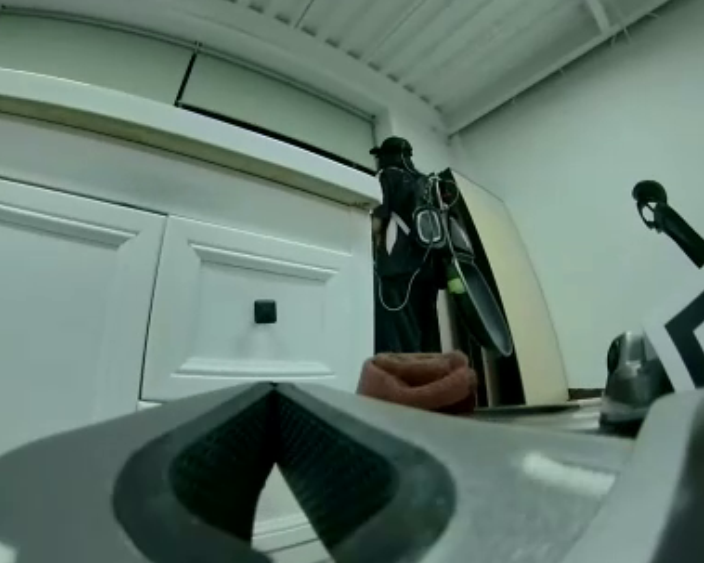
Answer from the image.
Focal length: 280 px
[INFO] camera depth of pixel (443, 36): 189.2 centimetres.
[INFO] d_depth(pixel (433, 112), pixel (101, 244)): 257.4 centimetres.
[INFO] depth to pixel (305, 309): 40.2 centimetres.
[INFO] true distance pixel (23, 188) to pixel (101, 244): 12.4 centimetres.
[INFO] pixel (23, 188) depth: 16.4 centimetres.
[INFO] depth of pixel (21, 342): 16.3 centimetres.
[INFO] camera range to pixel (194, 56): 147.5 centimetres.
